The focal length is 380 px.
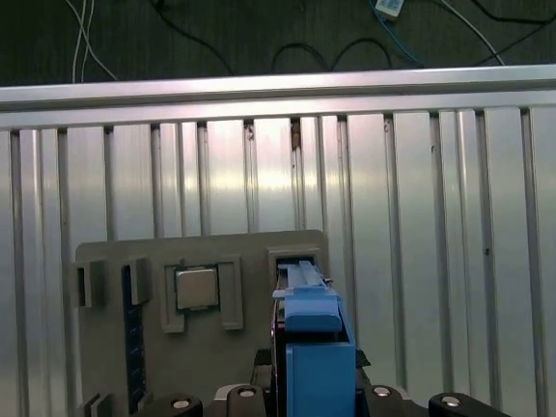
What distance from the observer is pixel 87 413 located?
0.290 m

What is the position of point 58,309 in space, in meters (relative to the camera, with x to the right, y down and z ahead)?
(-0.186, 0.086, 0.322)

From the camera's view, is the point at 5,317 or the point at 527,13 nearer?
the point at 5,317

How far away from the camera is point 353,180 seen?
1.077ft

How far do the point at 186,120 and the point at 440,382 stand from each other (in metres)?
0.312

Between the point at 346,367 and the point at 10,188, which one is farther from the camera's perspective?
the point at 10,188

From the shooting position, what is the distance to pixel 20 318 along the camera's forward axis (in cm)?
32.2

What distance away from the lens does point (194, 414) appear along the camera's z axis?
4.06 inches

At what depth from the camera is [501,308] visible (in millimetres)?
321

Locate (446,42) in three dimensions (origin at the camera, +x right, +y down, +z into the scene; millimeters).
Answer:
(528, -518, 1199)

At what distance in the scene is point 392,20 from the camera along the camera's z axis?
119.4cm

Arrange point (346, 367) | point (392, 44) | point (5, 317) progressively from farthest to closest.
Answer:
point (392, 44) > point (5, 317) > point (346, 367)

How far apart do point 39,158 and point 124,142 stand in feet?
0.246

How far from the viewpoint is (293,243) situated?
1.029ft

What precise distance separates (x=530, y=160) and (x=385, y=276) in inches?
6.43

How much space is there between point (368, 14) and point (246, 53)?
1.298 ft

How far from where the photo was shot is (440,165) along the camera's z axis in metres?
0.332

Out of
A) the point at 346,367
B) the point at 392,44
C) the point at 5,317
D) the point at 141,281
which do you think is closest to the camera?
the point at 346,367

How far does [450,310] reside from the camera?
0.321m

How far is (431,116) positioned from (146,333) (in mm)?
306

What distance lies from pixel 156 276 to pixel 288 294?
20.2 centimetres

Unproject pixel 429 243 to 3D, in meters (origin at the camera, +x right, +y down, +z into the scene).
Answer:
(0.129, 0.030, 0.325)
